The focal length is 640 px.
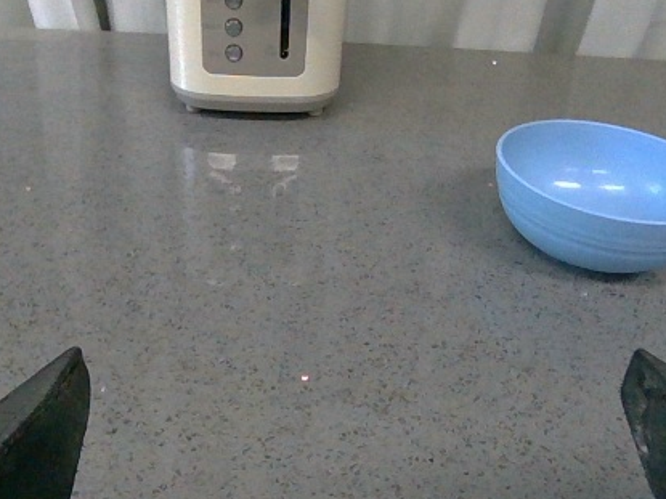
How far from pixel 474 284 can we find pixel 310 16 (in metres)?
0.26

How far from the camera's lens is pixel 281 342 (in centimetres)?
33.1

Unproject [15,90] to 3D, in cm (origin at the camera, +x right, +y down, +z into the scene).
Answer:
(-30.5, -15.3, 59.1)

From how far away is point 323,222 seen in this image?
433 millimetres

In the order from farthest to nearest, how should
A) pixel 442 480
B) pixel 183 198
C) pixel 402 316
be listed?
pixel 183 198
pixel 402 316
pixel 442 480

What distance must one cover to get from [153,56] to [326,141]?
0.28 metres

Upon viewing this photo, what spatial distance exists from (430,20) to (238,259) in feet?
1.70

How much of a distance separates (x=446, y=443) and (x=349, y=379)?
5.5cm

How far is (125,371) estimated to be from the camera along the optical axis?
30.4 centimetres

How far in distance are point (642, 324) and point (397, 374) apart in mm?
151

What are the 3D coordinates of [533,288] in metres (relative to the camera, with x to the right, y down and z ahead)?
(0.118, 0.023, 0.388)

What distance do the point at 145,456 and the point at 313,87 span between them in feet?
1.19

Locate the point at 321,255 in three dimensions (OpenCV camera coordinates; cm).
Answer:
(-0.7, 0.4, 40.0)

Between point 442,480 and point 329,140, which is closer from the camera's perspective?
point 442,480

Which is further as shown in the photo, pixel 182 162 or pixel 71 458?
pixel 182 162

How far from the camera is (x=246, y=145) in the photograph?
52.2 centimetres

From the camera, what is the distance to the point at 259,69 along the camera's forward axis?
0.53 metres

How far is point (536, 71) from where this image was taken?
747mm

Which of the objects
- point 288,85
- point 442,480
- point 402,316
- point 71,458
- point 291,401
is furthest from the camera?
point 288,85

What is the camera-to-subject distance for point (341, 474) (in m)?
0.27

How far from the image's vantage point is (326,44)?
1.726ft

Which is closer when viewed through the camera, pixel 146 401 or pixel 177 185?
pixel 146 401

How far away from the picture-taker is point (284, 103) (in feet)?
1.80
